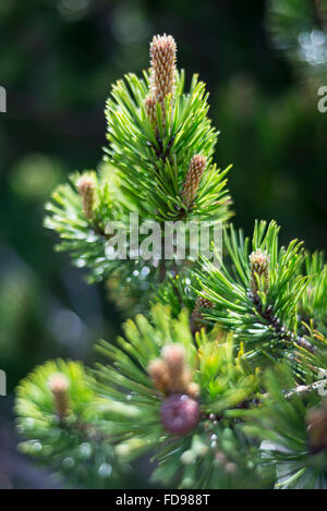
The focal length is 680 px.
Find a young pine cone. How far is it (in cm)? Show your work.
Location: (162, 68)
Edges: (162, 116), (164, 34)
Size in pixels = sqrt((164 - 162)^2 + (116 - 34)^2) = 82 px
Actual size: about 3.8 cm
Distance from the camera = focal length * actual size / size in pixels = 680 * 3.8 / 82 = 31.5 cm
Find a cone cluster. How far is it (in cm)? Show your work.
Location: (193, 179)
Edges: (185, 205), (201, 155)
Size in pixels = sqrt((201 - 185)^2 + (205 - 155)^2) = 52 px
Actual size: about 2.5 cm
Distance from the camera = focal length * actual size / size in pixels = 680 * 2.5 / 52 = 32.7 cm
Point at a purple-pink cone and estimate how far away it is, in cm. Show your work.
Location: (180, 414)
Edges: (174, 434), (184, 394)
Size in pixels = sqrt((184 - 174)^2 + (434 - 394)^2) = 41 px
Actual size: about 1.6 cm
Distance from the camera = focal length * actual size / size in pixels = 680 * 1.6 / 41 = 26.5 cm
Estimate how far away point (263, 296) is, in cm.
31.4
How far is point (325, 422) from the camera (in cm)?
26.1
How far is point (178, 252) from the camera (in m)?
0.364
